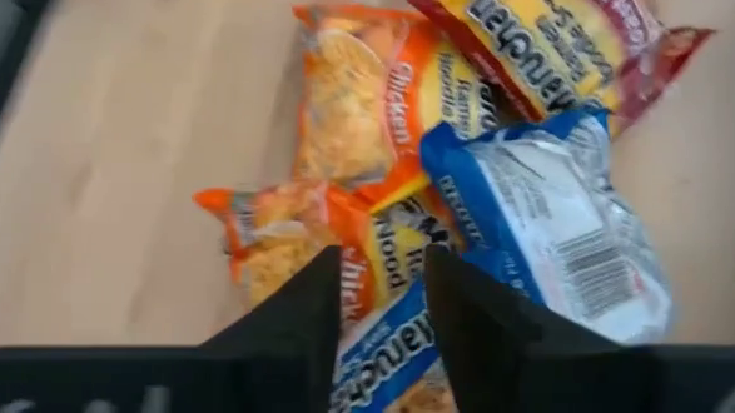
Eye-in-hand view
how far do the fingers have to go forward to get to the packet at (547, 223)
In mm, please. 34 mm
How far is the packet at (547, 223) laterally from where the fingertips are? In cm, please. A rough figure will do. 6 cm to the right
